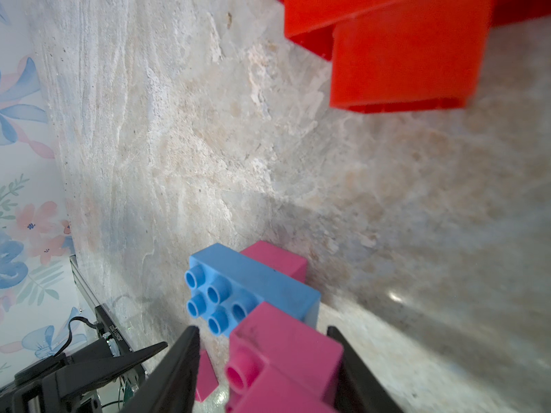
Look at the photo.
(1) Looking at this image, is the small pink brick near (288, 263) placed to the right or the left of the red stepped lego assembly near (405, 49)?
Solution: left
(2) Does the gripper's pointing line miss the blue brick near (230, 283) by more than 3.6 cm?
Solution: no
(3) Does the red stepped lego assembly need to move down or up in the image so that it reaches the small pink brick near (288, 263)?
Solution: down
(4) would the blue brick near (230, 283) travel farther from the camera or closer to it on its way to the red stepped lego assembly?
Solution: closer
